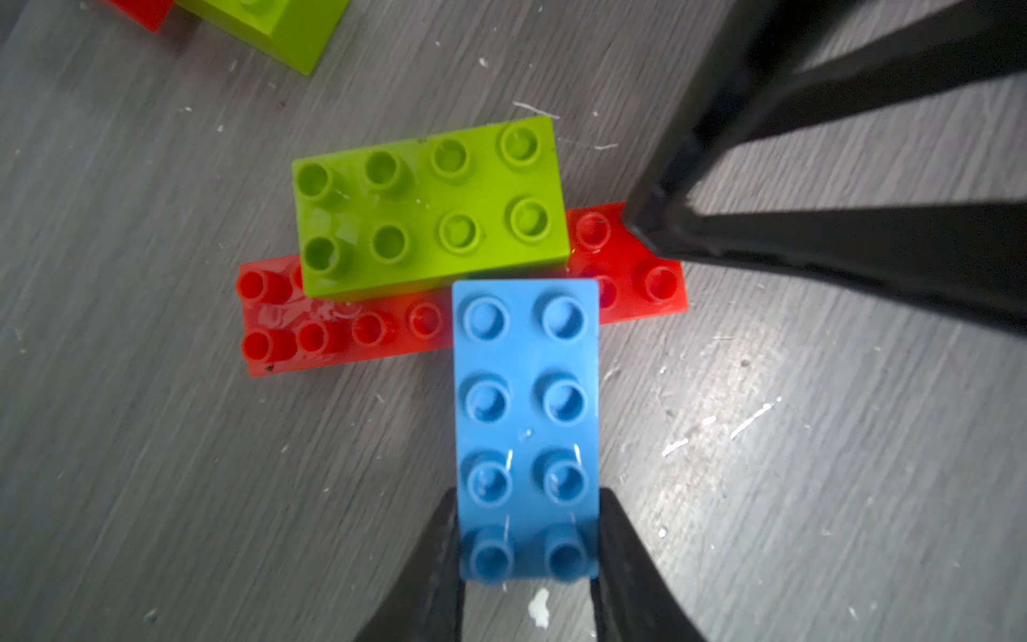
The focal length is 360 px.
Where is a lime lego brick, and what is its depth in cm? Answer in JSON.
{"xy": [415, 215], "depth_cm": 8.2}
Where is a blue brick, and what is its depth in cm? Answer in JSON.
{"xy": [526, 326], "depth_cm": 7.8}
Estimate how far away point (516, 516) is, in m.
0.078
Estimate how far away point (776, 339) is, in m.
0.116
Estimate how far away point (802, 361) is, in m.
0.115
